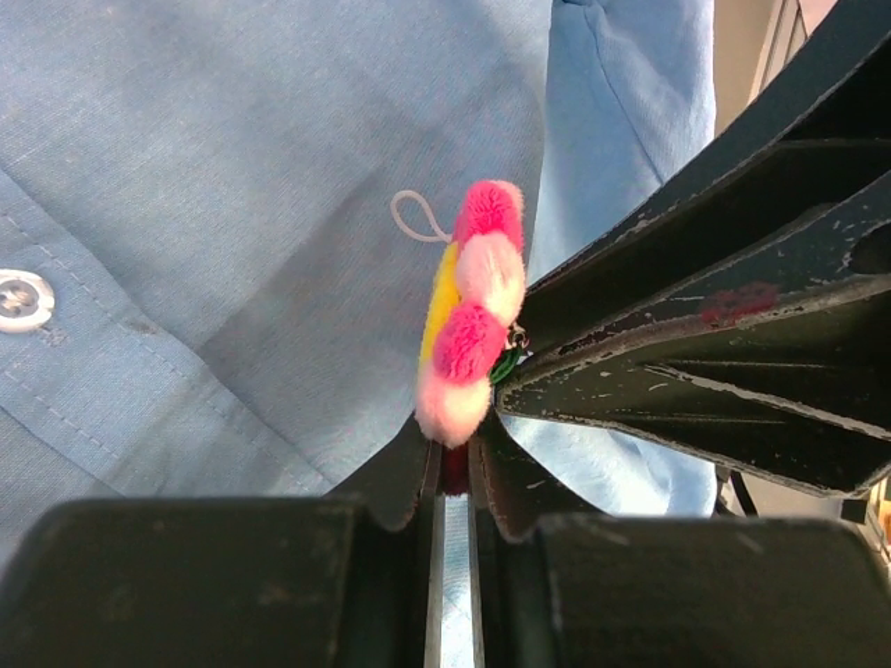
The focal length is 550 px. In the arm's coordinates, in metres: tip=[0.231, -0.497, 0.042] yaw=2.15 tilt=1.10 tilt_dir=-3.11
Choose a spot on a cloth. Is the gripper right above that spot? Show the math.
Cloth: pixel (209, 153)
Going straight down, the gripper lands at: (414, 399)
Offset right in the picture ≈ -0.061 m
Offset up in the picture ≈ 0.059 m
Picture right, in the arm's axes = (cos(yaw), sin(yaw)) = (cos(2.15), sin(2.15)) = (-0.547, 0.837)
Picture up, in the arm's axes = (-sin(yaw), cos(yaw)) = (-0.837, -0.547)
Move = offset right * picture right + offset up * picture up = -0.061 * (-0.547, 0.837) + 0.059 * (-0.837, -0.547) = (-0.016, -0.083) m
New position = tip + move = (0.231, -0.497) + (-0.016, -0.083) = (0.215, -0.580) m
Length of the move = sqrt((-0.016)^2 + (-0.083)^2) = 0.085 m
Lined up (within 0.02 m)? 0.085 >= 0.02, so no
